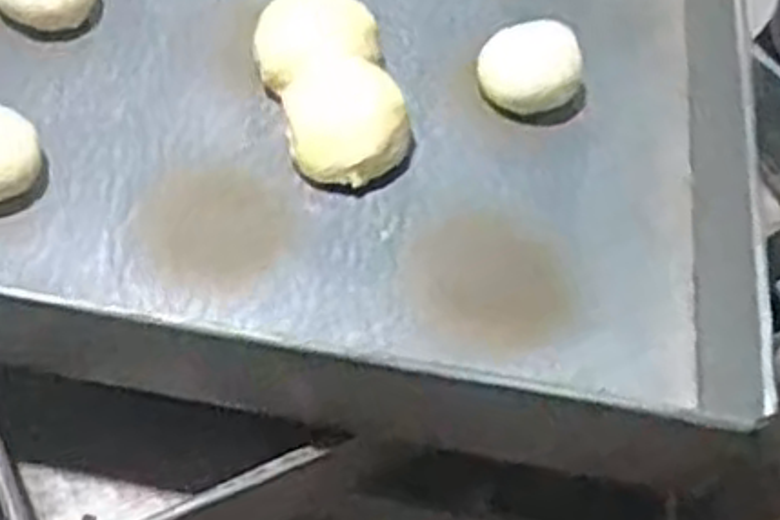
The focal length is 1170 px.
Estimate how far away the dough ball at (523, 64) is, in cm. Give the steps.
Endpoints: (475, 70), (583, 70)
Real span ≈ 5.5 cm
Span in pixels = 583 - 475 = 108 px
Depth = focal length * real span / span in pixels = 1170 * 5.5 / 108 = 59.6 cm
